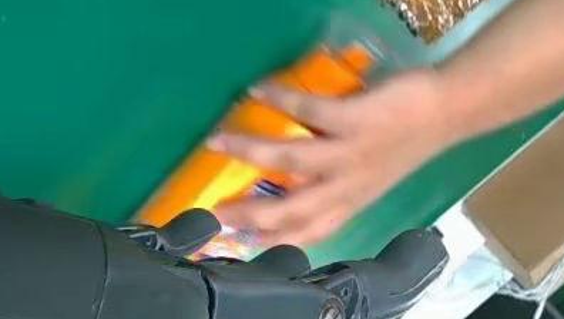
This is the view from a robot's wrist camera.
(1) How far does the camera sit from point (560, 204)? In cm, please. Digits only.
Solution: 70.8
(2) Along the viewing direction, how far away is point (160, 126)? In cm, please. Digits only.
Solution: 38.5
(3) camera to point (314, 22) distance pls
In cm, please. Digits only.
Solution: 38.7
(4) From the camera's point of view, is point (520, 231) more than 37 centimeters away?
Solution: yes
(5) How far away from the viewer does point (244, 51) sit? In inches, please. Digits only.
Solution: 14.8
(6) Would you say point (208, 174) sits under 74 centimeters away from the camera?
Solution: yes
